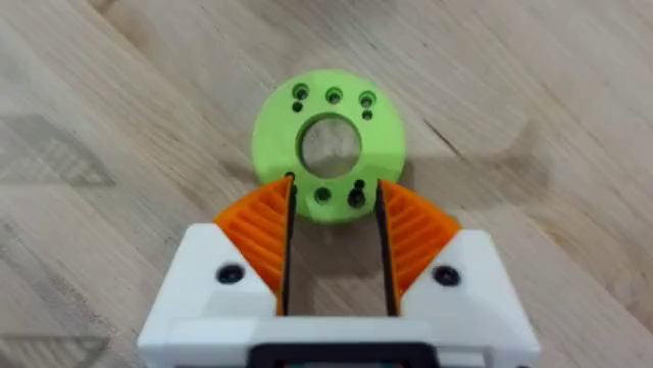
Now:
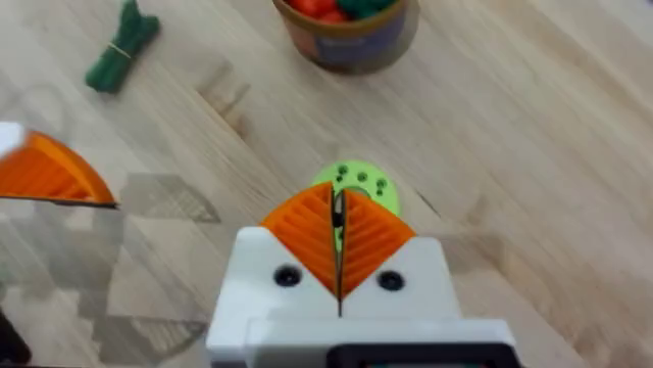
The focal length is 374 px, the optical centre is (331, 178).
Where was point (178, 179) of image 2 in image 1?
[40, 120]
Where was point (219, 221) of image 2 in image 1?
[113, 183]
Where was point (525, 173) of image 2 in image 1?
[600, 81]
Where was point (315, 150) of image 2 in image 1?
[258, 61]
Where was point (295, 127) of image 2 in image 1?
[223, 24]
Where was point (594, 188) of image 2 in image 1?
out of view
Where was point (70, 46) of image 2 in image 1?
out of view
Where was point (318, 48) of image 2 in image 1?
out of view
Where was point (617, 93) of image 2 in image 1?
out of view
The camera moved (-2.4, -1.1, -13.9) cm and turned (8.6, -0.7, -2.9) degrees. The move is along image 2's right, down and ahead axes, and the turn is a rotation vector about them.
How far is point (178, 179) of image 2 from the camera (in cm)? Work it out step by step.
Same point in image 1: (40, 120)
Lens distortion: small
Corrected for the turn = (40, 120) rotated by (-8.6, 0.7, 2.9) degrees = (53, 163)
Shift in x = 53 - 178 = -125 px
Pixels from centre = 53 - 331 = -278 px
Depth = (focal length * move right - pixels from centre * move ahead) / shift = (374 * (-2.4) - (-278) * (-13.9)) / (-125) = (-897.6 - 3864.2) / (-125) = -4761.8 / (-125) = 38.1 cm
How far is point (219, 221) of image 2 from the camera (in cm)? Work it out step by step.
Same point in image 1: (113, 183)
Lens distortion: small
Corrected for the turn = (113, 183) rotated by (-8.6, 0.7, 2.9) degrees = (115, 228)
Shift in x = 115 - 219 = -104 px
Pixels from centre = 115 - 331 = -216 px
Depth = (focal length * move right - pixels from centre * move ahead) / shift = (374 * (-2.4) - (-216) * (-13.9)) / (-104) = (-897.6 - 3002.4) / (-104) = -3900 / (-104) = 37.5 cm
